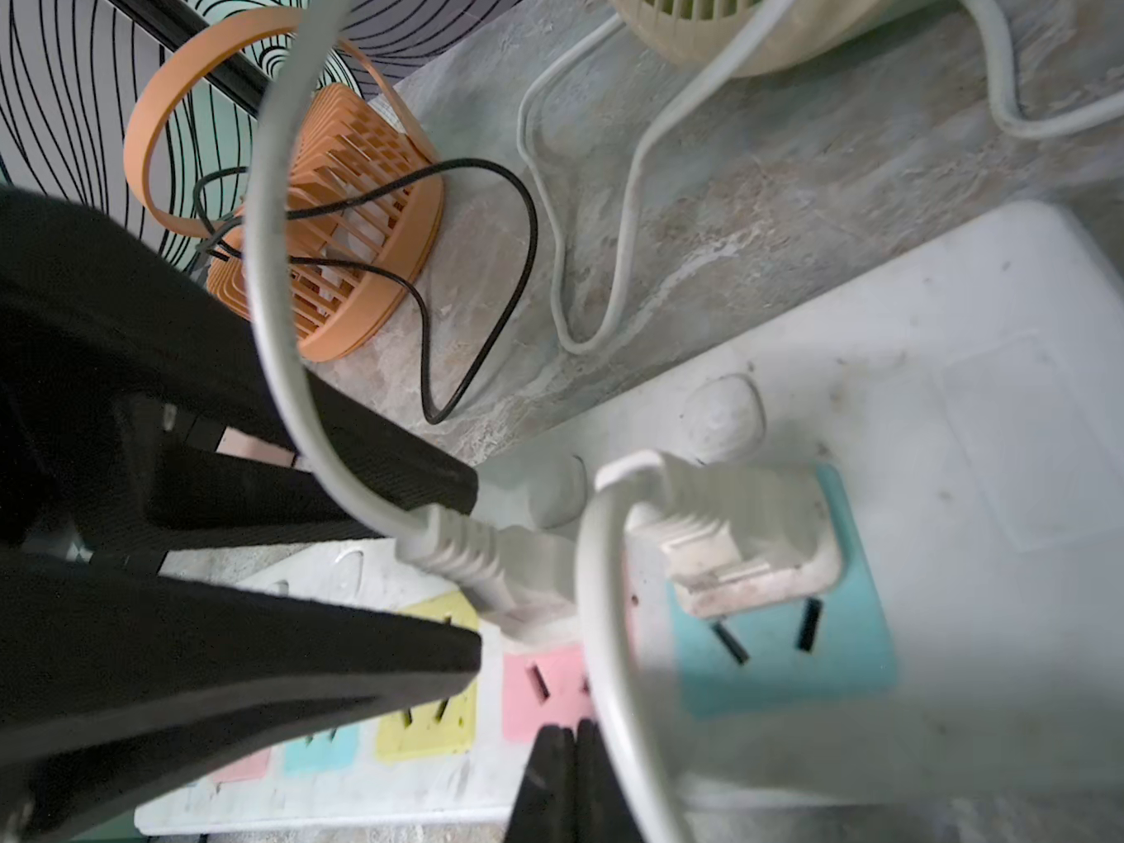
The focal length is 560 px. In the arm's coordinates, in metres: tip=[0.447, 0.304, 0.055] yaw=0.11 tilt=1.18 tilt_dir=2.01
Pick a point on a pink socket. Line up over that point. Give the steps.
Pink socket: pixel (541, 696)
Spot straight below the gripper: (690, 773)
Offset right in the image ≈ -0.013 m
Offset up in the image ≈ 0.010 m
Image right, in the arm's axes = (cos(yaw), sin(yaw)) = (cos(0.11), sin(0.11)) = (0.994, 0.110)
Image up, in the arm's axes = (-sin(yaw), cos(yaw)) = (-0.110, 0.994)
Move = offset right × image right + offset up × image up = -0.013 × (0.994, 0.110) + 0.010 × (-0.110, 0.994) = (-0.014, 0.009) m
Goal = tip + move = (0.447, 0.304) + (-0.014, 0.009) = (0.433, 0.313) m
Length of the move = √((-0.014)² + 0.009²) = 0.017 m
Already lined up (within 0.02 m)? 0.017 < 0.02, so yes
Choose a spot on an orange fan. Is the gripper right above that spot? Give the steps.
Orange fan: pixel (350, 217)
Spot straight below the gripper: (690, 773)
Offset right in the image ≈ -0.130 m
Offset up in the image ≈ 0.234 m
Image right, in the arm's axes = (cos(yaw), sin(yaw)) = (cos(0.11), sin(0.11)) = (0.994, 0.110)
Image up, in the arm's axes = (-sin(yaw), cos(yaw)) = (-0.110, 0.994)
Move = offset right × image right + offset up × image up = -0.130 × (0.994, 0.110) + 0.234 × (-0.110, 0.994) = (-0.155, 0.218) m
Goal = tip + move = (0.447, 0.304) + (-0.155, 0.218) = (0.292, 0.522) m
Length of the move = √((-0.155)² + 0.218²) = 0.267 m
Lined up (within 0.02 m)? 0.267 ≥ 0.02, so no
